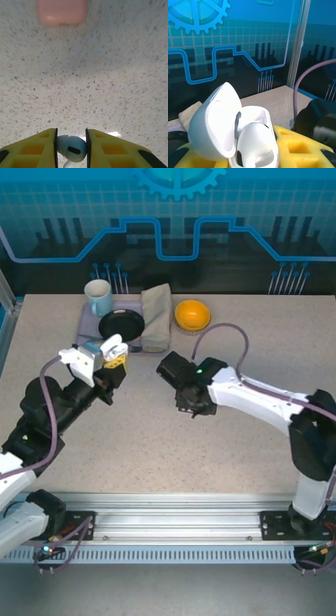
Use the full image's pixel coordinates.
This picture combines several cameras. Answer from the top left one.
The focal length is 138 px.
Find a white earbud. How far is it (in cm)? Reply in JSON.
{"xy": [70, 148], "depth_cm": 8.2}
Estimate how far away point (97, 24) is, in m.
0.17
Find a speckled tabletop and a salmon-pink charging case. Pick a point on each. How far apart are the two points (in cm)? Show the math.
Speckled tabletop: pixel (63, 80), depth ~ 18.1 cm
Salmon-pink charging case: pixel (62, 11), depth ~ 15.3 cm
Offset in the image plane ~ 7.7 cm
Depth offset = 18.1 - 15.3 = 2.8 cm
Total distance = sqrt(offset in the image plane**2 + depth offset**2) = sqrt(7.7**2 + 2.8**2) = 8.2 cm
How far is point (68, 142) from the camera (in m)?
0.08
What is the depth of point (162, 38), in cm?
16.9
